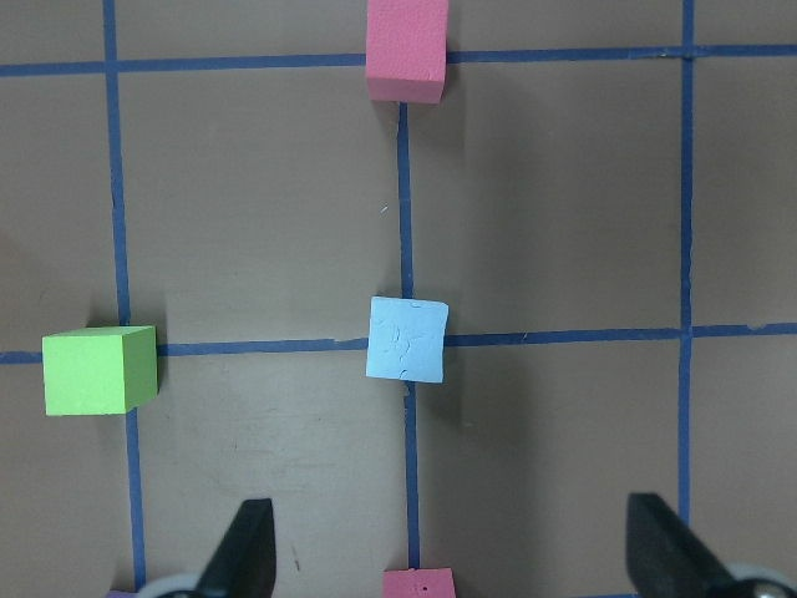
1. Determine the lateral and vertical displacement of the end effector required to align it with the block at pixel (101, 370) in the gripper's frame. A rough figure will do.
Move the gripper 25 centimetres left and 3 centimetres down.
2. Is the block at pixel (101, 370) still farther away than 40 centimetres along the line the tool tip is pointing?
no
